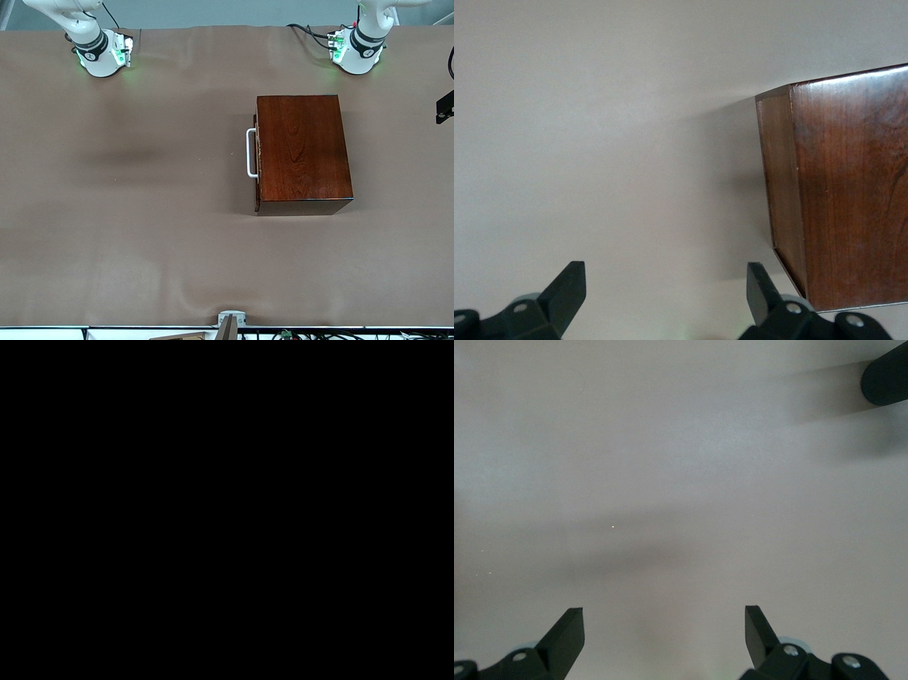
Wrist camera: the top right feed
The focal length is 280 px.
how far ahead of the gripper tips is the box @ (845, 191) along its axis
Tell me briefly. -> Looking down the gripper's axis, the fingertips are behind the box @ (845, 191) by 0.219 meters.
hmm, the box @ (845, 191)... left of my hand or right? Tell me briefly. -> The side of the gripper that the box @ (845, 191) is on is the right.
